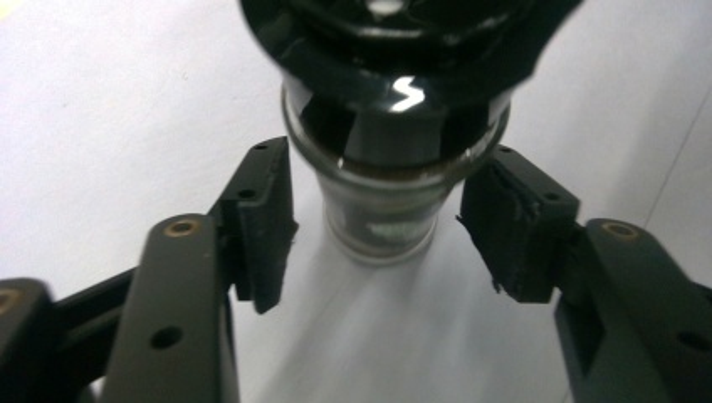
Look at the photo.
- Is the point at column 507, row 257 or the point at column 474, row 382 the nearer one?
- the point at column 507, row 257
- Work out which of the point at column 444, row 267 and the point at column 528, row 256 is closer to the camera.
- the point at column 528, row 256
- Please estimate how far the point at column 474, row 382 lies from the point at column 444, row 267. In m, please.
- about 0.038m
- Range to the point at column 427, row 296 in m?
- about 0.129m
- In this picture, how far from the camera is the point at column 711, row 200 in m?
- about 0.137m
- please estimate depth for the point at column 365, row 360
In m, please.
- about 0.123m
- Between the point at column 711, row 200 and the point at column 528, row 256, what's the distance in m?
- about 0.122m
